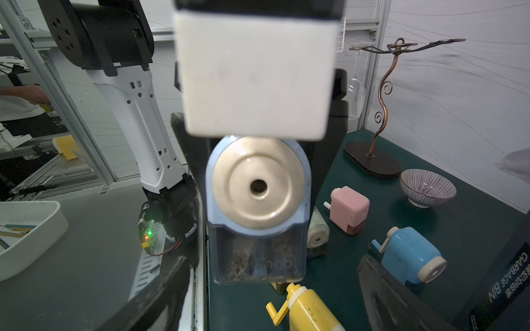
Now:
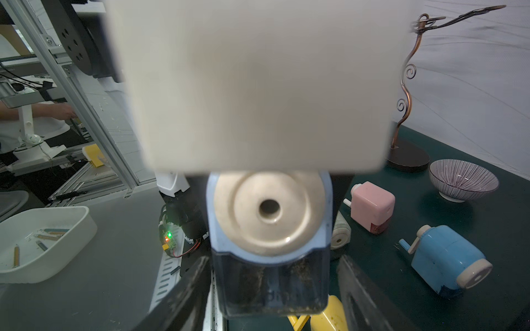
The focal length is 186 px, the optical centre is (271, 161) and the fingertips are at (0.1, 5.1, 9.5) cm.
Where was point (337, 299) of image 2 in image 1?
[313, 292]
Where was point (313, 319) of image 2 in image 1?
[292, 311]
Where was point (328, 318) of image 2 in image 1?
[305, 309]
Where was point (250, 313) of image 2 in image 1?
[239, 281]
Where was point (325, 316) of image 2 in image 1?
[303, 307]
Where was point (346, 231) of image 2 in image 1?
[325, 230]
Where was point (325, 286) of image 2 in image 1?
[303, 260]
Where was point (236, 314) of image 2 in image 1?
[227, 281]
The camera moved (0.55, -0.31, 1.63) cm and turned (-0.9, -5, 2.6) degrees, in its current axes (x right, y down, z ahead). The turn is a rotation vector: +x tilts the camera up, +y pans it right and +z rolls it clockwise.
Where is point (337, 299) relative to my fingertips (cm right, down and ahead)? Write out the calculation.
Match in image 1: (313, 292)
Lens distortion: small
Without the rotation = (313, 292) rotated by (0.9, 5, -2.6) degrees = (336, 288)
Shift in y = 288 - 299 = -11 px
Pixels from centre = 288 - 161 = 127 px
Depth = (focal length × move down - pixels from centre × move ahead) / shift = (186 × (-0.31) - 127 × 1.63) / (-11) = (-57.66 - 207.01) / (-11) = -264.67 / (-11) = 24.1 cm
Right of the camera ≈ 8.5 cm
Down from the camera ≈ 16.8 cm
Offset = (right, down, depth) - fingertips = (8.5, 16.8, 24.1) - (0.1, 5.1, 9.5) = (8.4, 11.7, 14.6) cm
Between the fingers? no
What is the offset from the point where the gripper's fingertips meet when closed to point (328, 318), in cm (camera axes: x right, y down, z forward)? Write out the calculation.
Match in image 1: (305, 309)
Lens distortion: small
Without the rotation = (305, 309) rotated by (0.9, 5, -2.6) degrees = (328, 305)
Shift in y = 305 - 318 = -13 px
Pixels from centre = 305 - 161 = 144 px
Depth = (focal length × move down - pixels from centre × move ahead) / shift = (186 × (-0.31) - 144 × 1.63) / (-13) = (-57.66 - 234.72) / (-13) = -292.38 / (-13) = 22.5 cm
Right of the camera ≈ 6.8 cm
Down from the camera ≈ 17.8 cm
Offset = (right, down, depth) - fingertips = (6.8, 17.8, 22.5) - (0.1, 5.1, 9.5) = (6.7, 12.7, 13.0) cm
Between the fingers? no
